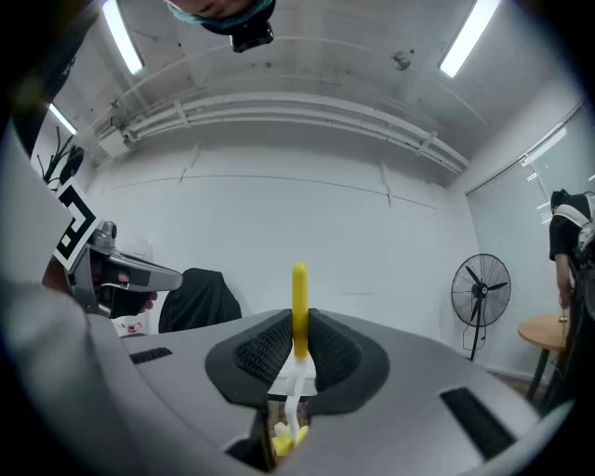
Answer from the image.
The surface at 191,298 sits 84 cm from the camera.
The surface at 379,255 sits 132 cm from the camera.
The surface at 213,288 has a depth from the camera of 89 cm.
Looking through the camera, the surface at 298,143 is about 166 cm away.
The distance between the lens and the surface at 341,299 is 117 cm.
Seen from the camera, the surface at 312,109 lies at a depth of 120 cm.
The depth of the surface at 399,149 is 190 cm.
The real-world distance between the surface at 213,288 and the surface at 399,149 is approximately 318 cm.
